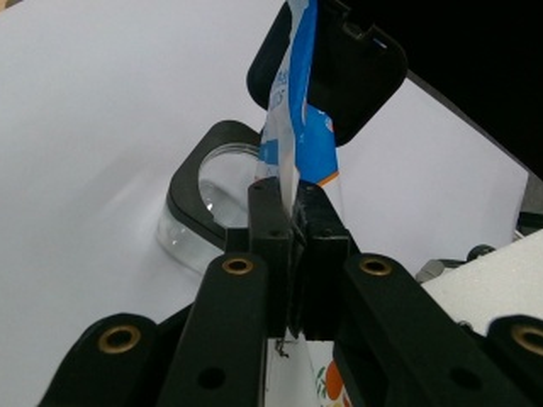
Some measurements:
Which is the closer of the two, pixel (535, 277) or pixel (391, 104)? pixel (535, 277)
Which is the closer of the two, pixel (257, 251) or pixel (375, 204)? pixel (257, 251)
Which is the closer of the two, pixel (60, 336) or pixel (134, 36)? pixel (60, 336)
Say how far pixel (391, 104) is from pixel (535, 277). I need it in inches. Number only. 13.1
